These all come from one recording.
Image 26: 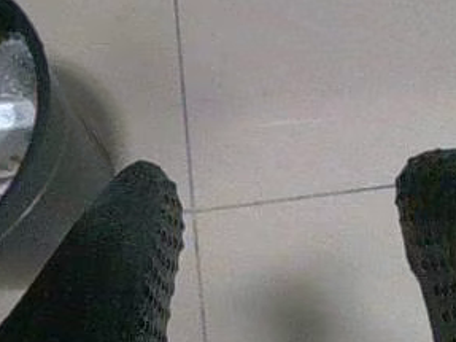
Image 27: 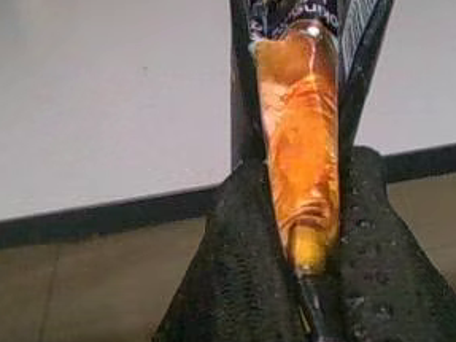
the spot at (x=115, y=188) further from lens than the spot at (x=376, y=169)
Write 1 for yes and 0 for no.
1
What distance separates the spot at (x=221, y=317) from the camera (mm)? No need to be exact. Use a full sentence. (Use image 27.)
The depth of the spot at (x=221, y=317) is 66 millimetres.
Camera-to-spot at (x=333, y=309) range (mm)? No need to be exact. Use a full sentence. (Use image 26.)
Looking through the camera, the spot at (x=333, y=309) is about 630 millimetres away.
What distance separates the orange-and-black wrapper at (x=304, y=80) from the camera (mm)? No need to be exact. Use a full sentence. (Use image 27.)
Looking through the camera, the orange-and-black wrapper at (x=304, y=80) is about 90 millimetres away.
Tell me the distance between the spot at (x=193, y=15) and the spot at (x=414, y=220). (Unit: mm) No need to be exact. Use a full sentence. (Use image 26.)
The spot at (x=193, y=15) and the spot at (x=414, y=220) sit about 669 millimetres from each other.
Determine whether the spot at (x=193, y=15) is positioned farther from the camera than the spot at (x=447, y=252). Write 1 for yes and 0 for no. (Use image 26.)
1
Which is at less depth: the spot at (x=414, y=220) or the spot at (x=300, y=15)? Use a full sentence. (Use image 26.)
Of the spot at (x=414, y=220) and the spot at (x=300, y=15), nearest the camera position is the spot at (x=414, y=220).
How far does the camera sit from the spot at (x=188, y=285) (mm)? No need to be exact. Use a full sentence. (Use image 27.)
Looking through the camera, the spot at (x=188, y=285) is about 73 millimetres away.
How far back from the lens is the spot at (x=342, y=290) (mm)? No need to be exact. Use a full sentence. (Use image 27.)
From the lens, the spot at (x=342, y=290) is about 67 millimetres away.
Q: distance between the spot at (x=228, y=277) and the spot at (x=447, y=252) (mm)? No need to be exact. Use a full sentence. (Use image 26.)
Measured point to point, the spot at (x=228, y=277) and the spot at (x=447, y=252) are 575 millimetres apart.
